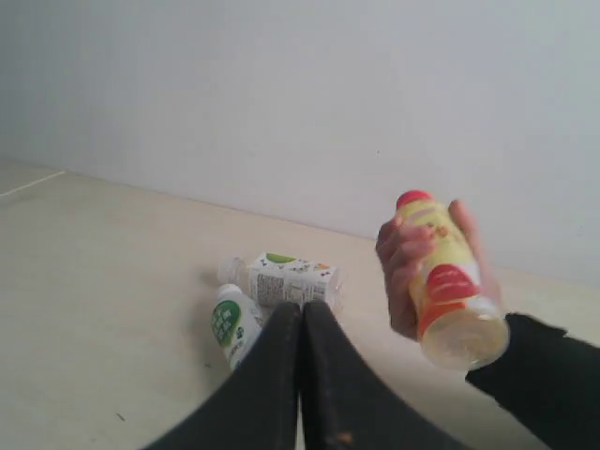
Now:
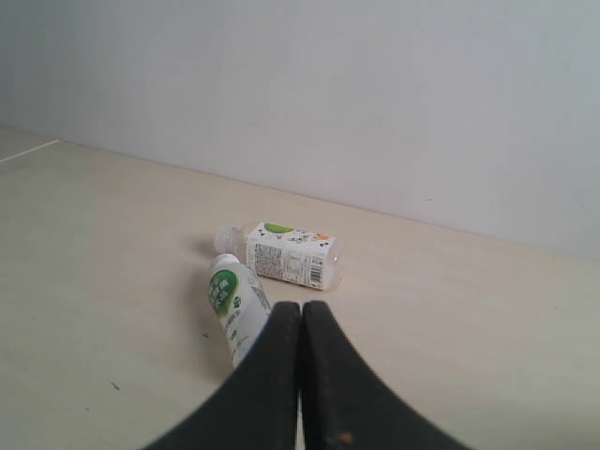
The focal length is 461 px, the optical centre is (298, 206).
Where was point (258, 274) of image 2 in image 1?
[260, 303]
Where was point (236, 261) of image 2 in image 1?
[239, 291]
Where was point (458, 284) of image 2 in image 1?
hidden
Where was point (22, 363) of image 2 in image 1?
[29, 395]
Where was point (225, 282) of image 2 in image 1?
[228, 313]
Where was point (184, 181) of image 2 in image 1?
[186, 211]
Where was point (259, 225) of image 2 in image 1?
[261, 255]
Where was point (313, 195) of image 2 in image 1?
[314, 224]
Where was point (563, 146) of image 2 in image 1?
[556, 177]
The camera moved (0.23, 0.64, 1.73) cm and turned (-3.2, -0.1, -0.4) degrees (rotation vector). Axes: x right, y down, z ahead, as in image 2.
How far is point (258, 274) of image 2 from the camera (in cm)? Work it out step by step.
Match in image 1: (260, 303)
Lens distortion: small
With the camera's turn undone = (260, 303) rotated by (3.2, 0.1, 0.4) degrees = (261, 276)
Parallax in x = 261 − 258 = 3 px, too small to triangulate
Depth ≈ 64.6 cm
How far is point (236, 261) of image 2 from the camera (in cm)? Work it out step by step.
Match in image 1: (239, 291)
Lens distortion: small
With the camera's turn undone = (239, 291) rotated by (3.2, 0.1, 0.4) degrees = (240, 264)
Parallax in x = 240 − 236 = 4 px, too small to triangulate
Depth ≈ 59.6 cm
